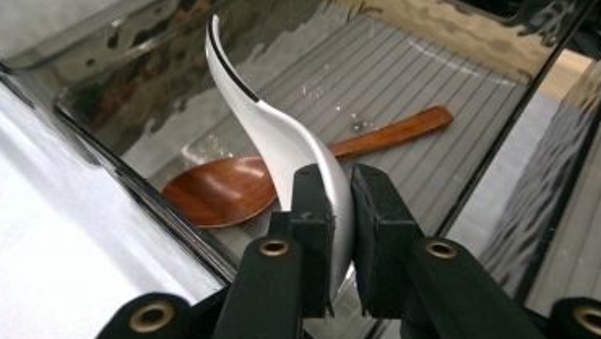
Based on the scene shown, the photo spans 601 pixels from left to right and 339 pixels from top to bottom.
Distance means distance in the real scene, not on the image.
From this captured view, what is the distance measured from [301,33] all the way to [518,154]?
183 millimetres

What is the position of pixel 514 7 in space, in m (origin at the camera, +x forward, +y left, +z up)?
(0.240, -0.147, 0.112)

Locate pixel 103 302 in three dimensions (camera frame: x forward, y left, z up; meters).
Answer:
(0.174, 0.097, -0.065)

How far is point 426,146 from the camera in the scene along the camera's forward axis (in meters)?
0.224

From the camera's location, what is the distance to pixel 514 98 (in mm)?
247

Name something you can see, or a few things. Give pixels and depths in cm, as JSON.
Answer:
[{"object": "glossy brown wooden spoon", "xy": [234, 188], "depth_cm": 19.2}]

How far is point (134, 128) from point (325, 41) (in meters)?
0.161

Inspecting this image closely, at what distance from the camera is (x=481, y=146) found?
0.223 m

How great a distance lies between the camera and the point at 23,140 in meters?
0.234

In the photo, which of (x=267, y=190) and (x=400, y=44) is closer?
(x=267, y=190)

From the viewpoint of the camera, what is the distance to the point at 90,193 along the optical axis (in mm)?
209

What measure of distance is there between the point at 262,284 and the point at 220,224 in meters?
0.128

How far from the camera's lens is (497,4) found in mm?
245

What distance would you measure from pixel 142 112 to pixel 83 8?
0.525 ft

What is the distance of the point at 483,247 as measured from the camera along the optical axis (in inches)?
7.28

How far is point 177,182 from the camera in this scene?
20.0cm

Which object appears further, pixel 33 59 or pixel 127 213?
pixel 33 59

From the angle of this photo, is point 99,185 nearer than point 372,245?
No
